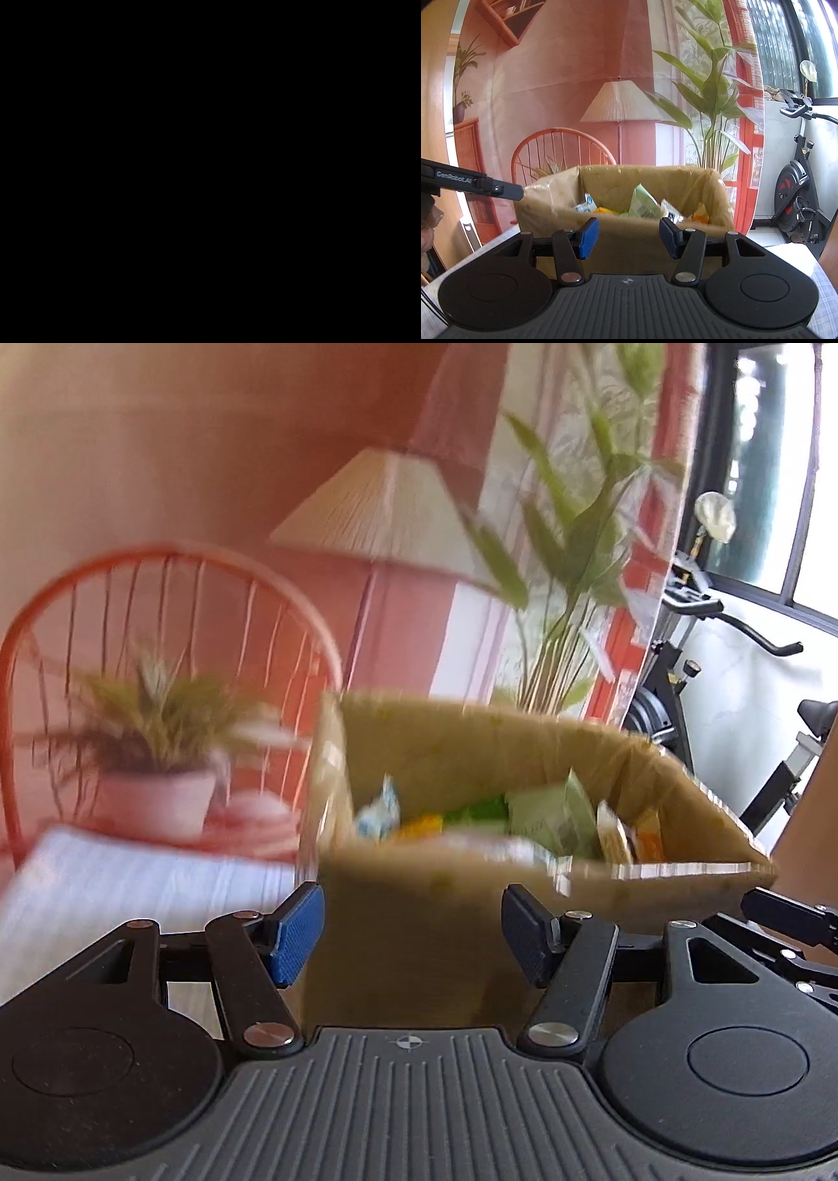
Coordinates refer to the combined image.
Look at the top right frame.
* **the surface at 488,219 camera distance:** 68cm.
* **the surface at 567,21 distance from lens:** 48cm.
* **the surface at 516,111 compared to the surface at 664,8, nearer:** The surface at 664,8.
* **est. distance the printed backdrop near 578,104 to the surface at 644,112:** 20cm.
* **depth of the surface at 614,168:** 41cm.
